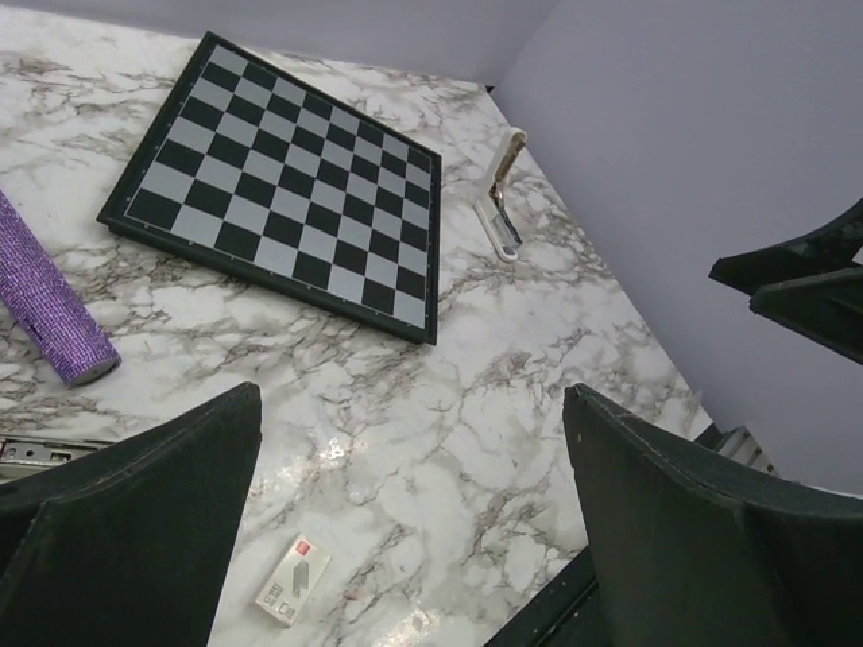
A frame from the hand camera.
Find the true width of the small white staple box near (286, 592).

The breadth of the small white staple box near (286, 592) is about 2.8 cm.

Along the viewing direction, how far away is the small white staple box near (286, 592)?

From where the picture was taken, the small white staple box near (286, 592) is about 35.8 cm away.

